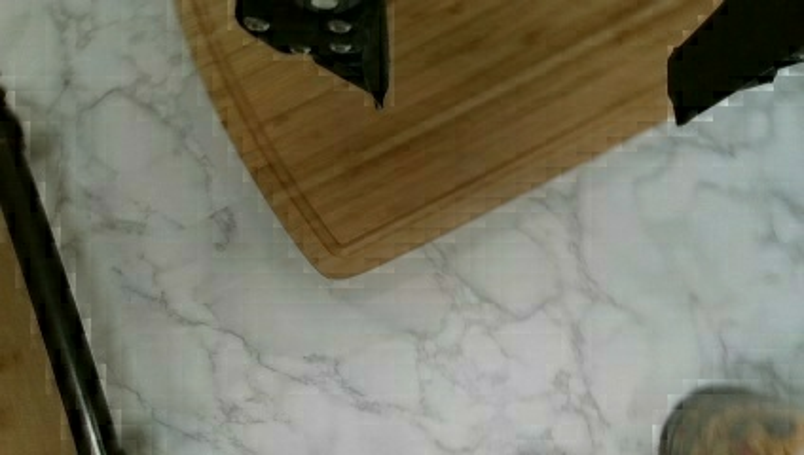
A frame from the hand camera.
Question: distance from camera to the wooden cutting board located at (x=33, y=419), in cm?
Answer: About 36.4 centimeters

